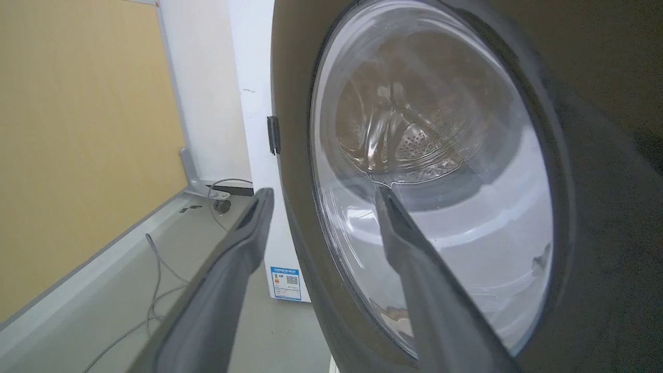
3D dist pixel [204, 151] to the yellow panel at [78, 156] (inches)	17.9
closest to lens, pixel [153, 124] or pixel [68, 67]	pixel [68, 67]
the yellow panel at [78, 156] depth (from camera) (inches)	26.2
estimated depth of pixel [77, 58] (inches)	24.8
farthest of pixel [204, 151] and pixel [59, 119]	pixel [204, 151]
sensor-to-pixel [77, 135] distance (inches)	25.9
